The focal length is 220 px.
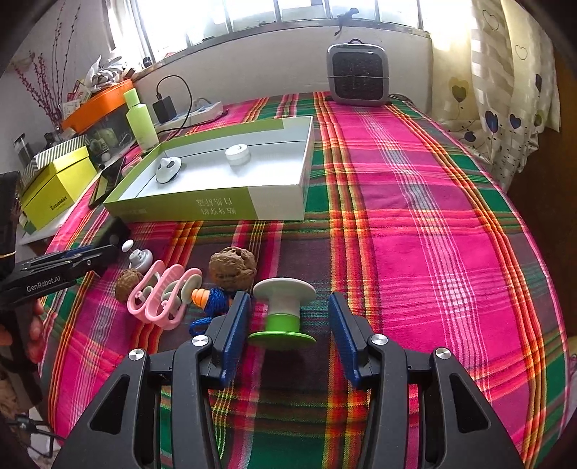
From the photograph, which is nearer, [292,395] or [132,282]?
[292,395]

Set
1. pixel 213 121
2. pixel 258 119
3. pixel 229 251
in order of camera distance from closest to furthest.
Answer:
pixel 229 251, pixel 258 119, pixel 213 121

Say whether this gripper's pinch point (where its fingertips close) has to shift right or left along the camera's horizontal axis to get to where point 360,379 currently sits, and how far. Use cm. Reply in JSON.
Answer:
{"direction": "right", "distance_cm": 2.4}

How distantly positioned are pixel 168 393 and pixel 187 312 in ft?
0.20

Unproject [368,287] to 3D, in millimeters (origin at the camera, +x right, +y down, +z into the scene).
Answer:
(51, 28, 130)

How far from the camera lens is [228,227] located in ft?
0.60

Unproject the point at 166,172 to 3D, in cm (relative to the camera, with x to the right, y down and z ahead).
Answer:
(-16.1, -9.3, 25.7)

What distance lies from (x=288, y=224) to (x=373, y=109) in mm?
334

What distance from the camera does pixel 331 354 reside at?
10.9 centimetres

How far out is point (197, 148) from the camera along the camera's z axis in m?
0.29

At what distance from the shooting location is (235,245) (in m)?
0.17

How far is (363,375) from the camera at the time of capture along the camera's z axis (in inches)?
2.49

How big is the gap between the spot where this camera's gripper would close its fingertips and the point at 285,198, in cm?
7.5

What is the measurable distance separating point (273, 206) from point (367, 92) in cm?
34.3

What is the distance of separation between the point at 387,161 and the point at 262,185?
153 mm

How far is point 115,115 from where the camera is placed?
44.3cm

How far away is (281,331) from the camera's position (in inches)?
3.98

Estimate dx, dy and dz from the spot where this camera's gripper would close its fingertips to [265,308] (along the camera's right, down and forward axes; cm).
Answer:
(-1.4, 0.5, 0.4)

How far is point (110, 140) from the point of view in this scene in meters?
0.47

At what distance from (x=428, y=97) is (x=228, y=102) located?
24.92 inches

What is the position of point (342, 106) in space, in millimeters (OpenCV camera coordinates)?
(110, -268, 369)

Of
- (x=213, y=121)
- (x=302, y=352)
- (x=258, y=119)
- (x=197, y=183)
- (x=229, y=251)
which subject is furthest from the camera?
(x=213, y=121)

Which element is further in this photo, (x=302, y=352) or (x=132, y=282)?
(x=132, y=282)

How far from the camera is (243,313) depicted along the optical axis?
9.9cm

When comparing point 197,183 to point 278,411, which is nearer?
point 278,411

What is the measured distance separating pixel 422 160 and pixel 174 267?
10.80 inches

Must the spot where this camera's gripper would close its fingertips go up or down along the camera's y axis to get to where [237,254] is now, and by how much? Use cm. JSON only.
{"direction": "up", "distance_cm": 2.9}
